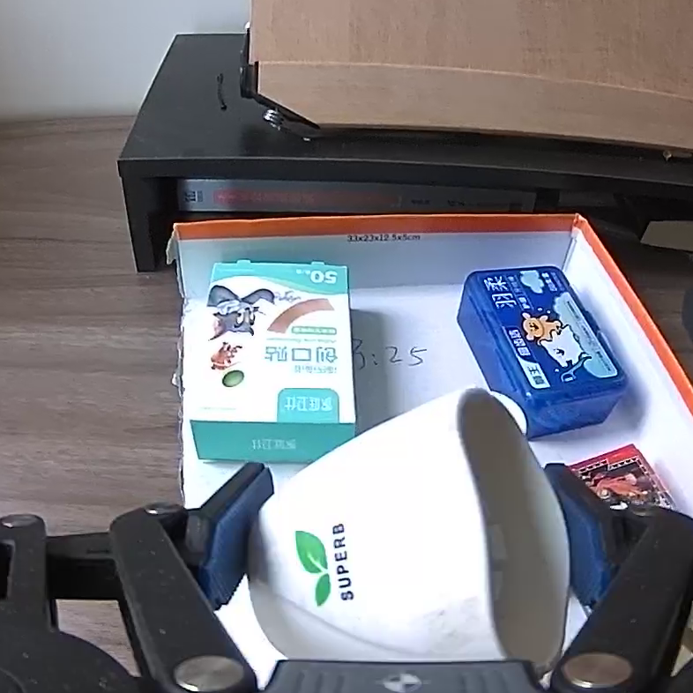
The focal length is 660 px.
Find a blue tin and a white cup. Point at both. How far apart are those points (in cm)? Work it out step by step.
Blue tin: at (533, 339), depth ≈ 31.3 cm
White cup: at (421, 542), depth ≈ 9.8 cm
Gap across the image ≈ 6.5 cm
Depth gap = 31.3 − 9.8 = 21.5 cm
Straight-line distance = √(gap across the image² + depth gap²) = √(6.5² + 21.5²) = 22.5 cm
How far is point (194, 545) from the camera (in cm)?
10.3
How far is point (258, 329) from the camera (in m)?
0.296
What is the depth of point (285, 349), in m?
0.290
